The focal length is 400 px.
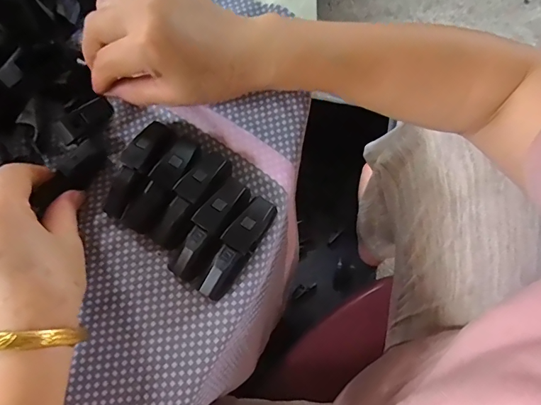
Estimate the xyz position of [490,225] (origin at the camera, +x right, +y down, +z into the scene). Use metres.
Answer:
(0.201, 0.021, 0.371)

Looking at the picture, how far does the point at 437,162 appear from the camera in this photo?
0.383 metres

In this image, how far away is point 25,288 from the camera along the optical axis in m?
0.197

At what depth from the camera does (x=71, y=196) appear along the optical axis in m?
0.263

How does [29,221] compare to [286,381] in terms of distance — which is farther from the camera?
[286,381]

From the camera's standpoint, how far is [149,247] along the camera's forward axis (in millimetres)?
270

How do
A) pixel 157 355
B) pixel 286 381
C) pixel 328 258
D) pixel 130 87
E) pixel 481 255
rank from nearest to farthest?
pixel 157 355 → pixel 130 87 → pixel 481 255 → pixel 286 381 → pixel 328 258

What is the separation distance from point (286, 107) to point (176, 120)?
0.270ft

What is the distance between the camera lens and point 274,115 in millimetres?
300

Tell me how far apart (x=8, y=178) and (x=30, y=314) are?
79 millimetres

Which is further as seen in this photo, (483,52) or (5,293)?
(483,52)

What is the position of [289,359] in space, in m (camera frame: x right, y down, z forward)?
(0.030, 0.247, 0.633)

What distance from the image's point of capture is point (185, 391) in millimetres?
243

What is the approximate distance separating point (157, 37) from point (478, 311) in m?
0.375

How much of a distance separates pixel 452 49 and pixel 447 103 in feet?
0.119

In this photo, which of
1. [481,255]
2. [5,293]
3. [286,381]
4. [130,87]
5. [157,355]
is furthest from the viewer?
[286,381]

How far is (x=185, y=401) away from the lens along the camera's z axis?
0.243m

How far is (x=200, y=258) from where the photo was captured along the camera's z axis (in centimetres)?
25.6

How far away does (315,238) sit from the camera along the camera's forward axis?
105.6 centimetres

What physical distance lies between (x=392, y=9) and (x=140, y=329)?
1400 mm

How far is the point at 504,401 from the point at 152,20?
0.951 feet

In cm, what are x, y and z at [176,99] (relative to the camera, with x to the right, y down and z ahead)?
(-6.3, -6.9, 26.8)

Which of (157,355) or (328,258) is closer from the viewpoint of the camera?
(157,355)
